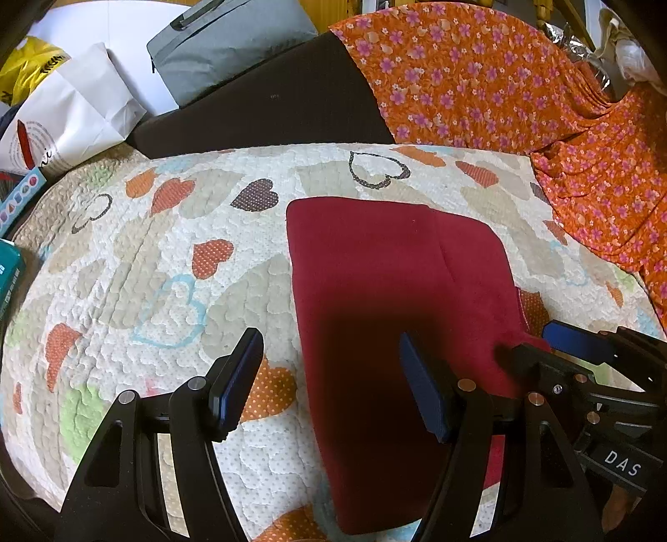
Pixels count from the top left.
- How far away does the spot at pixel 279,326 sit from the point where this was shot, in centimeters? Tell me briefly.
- The z-distance from the camera to the spot at pixel 279,326 is 22.2cm.
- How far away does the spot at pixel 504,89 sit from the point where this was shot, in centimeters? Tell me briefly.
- The z-distance from the camera to the spot at pixel 504,89 is 36.2cm.
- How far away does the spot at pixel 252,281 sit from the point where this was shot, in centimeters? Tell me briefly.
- The z-distance from the camera to the spot at pixel 252,281 is 25.6cm.
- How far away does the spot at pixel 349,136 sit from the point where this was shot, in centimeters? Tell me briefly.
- The z-distance from the camera to the spot at pixel 349,136 is 49.6cm.
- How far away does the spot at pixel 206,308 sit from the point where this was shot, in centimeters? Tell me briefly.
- The z-distance from the camera to the spot at pixel 206,308 is 23.8cm.
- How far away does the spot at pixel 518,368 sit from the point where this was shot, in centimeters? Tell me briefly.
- The z-distance from the camera to the spot at pixel 518,368 is 10.9cm.
